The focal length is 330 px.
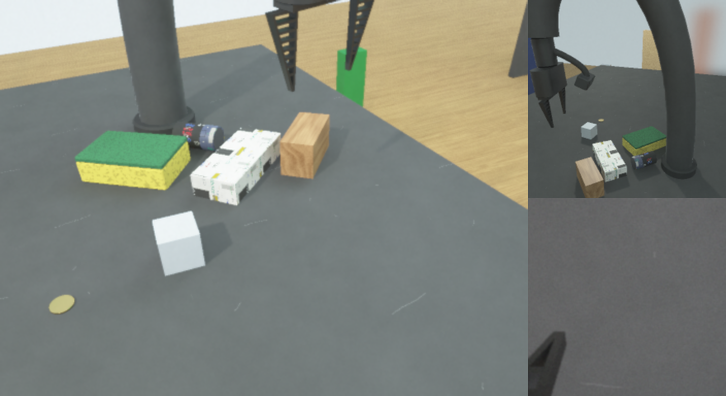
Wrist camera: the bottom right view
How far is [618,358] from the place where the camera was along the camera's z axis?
0.281 metres

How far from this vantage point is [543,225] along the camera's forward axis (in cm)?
22.8

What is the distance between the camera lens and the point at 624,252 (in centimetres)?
23.5

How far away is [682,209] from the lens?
21.8 cm

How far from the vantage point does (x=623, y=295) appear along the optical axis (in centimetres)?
25.2

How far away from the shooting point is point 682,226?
8.82 inches
